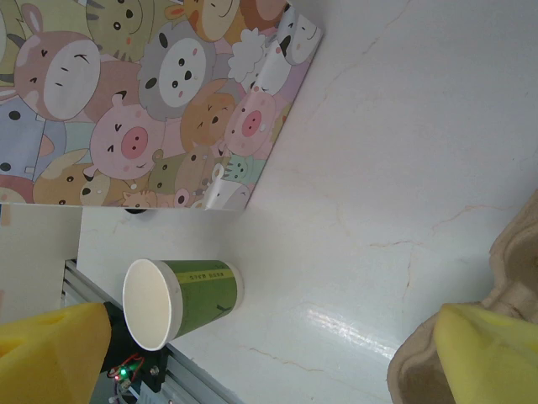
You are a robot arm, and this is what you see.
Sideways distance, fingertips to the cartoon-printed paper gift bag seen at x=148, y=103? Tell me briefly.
Maybe 9.0 centimeters to the left.
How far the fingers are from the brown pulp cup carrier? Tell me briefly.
The brown pulp cup carrier is 19.8 centimeters away.
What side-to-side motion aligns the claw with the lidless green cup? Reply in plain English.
8.8 centimeters to the left to line up with the lidless green cup.
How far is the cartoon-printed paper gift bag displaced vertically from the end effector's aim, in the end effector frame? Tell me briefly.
2.9 centimeters up in the tool frame.
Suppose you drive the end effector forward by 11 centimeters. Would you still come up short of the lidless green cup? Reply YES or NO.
YES
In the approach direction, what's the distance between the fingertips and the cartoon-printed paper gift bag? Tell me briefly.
It's 17.6 centimeters.
